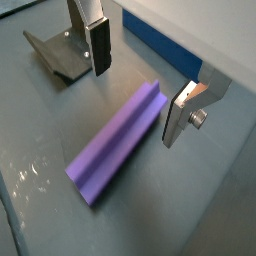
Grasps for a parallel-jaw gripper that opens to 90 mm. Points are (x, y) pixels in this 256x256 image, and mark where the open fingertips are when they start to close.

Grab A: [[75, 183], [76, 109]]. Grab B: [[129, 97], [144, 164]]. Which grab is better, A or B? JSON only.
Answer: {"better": "B", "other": "finger_hits_object"}

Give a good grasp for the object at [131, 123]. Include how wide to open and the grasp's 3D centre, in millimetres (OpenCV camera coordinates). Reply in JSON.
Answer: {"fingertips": [[106, 120], [149, 159]], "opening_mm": 76, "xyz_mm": [2, 11, 215]}

